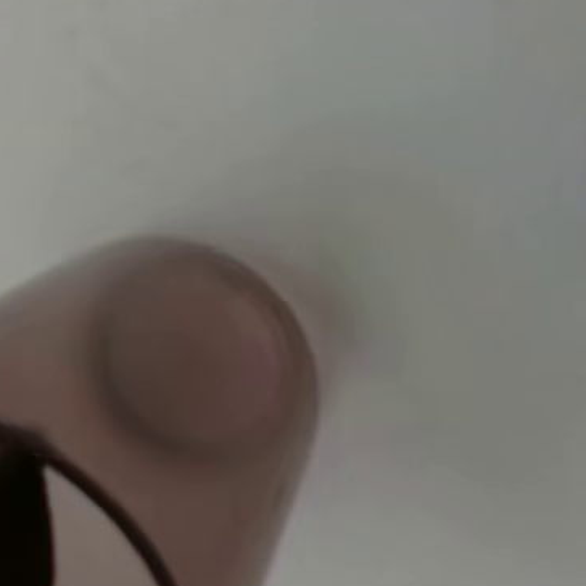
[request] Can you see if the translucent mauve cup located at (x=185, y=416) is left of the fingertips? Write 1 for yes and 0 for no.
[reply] 1
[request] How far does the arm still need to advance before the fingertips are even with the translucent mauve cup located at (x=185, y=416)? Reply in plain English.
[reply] The approach depth from the fingertips to the translucent mauve cup located at (x=185, y=416) is about 0.073 m.
